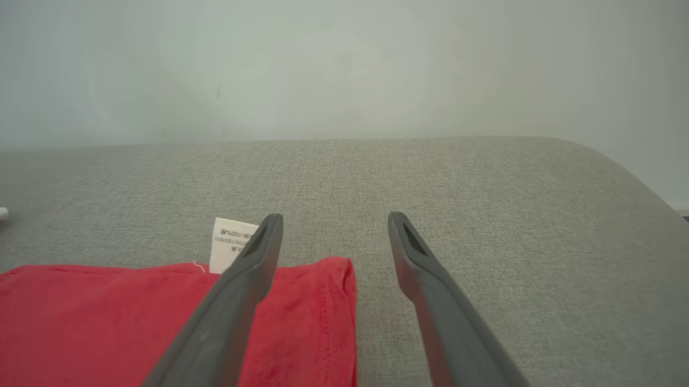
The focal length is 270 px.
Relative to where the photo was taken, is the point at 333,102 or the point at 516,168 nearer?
the point at 516,168

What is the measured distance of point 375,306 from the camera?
149 mm

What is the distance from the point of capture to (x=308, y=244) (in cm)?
17.9

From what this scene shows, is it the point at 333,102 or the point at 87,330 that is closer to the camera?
the point at 87,330

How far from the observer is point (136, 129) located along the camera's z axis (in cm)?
42.6

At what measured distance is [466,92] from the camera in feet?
1.26

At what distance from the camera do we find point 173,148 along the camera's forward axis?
0.29 meters

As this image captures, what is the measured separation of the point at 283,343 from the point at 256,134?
1.236 feet

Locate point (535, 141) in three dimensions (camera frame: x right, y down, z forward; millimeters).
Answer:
(221, -83, 302)

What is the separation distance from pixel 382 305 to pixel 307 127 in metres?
0.34

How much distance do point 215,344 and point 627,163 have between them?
26.96 inches

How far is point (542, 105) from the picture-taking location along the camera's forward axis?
39.4 centimetres

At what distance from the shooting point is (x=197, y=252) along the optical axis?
17.5cm

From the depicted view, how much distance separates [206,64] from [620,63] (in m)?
0.58

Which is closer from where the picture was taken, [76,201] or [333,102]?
[76,201]

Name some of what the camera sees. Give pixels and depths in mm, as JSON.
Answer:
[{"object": "white label", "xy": [229, 250], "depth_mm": 145}, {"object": "cushion", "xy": [484, 215], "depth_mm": 200}, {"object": "pale wall", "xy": [344, 64], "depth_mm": 361}]

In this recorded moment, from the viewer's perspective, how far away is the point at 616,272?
16.5 cm

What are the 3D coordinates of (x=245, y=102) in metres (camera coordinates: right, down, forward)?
(-0.151, -0.167, 0.398)
